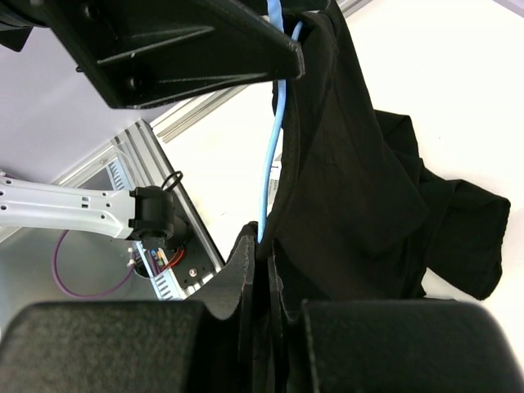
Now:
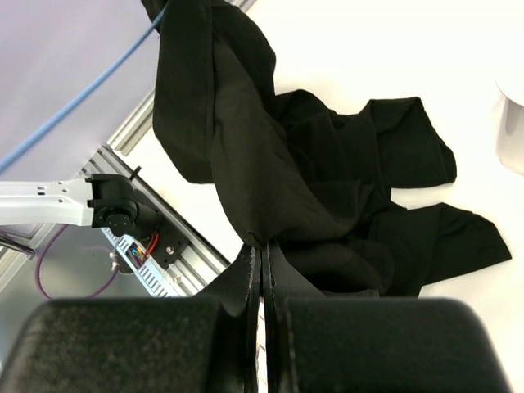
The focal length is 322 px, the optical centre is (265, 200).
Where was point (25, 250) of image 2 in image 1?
hidden
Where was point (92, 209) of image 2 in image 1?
[131, 229]
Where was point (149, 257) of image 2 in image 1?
[169, 269]
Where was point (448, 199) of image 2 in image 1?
hidden
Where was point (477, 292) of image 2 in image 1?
out of view
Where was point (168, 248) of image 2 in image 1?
[191, 270]
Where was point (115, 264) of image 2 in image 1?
[132, 261]
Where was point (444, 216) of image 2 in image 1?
hidden
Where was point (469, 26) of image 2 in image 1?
out of view
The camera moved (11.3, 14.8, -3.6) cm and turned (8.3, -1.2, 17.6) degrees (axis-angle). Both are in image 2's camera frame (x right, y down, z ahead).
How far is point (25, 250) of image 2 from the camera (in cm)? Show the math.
In image 1: hidden, so can't triangulate
Estimated depth: about 74.3 cm
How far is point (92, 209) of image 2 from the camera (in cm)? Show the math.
In image 1: (131, 229)
Lens distortion: small
Without the rotation = (131, 229) rotated by (-8.3, 1.2, -17.6) degrees = (157, 315)
Disparity in y = 315 - 209 = 106 px
Pixels from centre = 315 - 200 = 115 px
Depth = (focal length * move down - pixels from centre * move ahead) / disparity = (322 * 14.8 - 115 * (-3.6)) / 106 = (4765.6 - (-414)) / 106 = 5179.6 / 106 = 48.9 cm
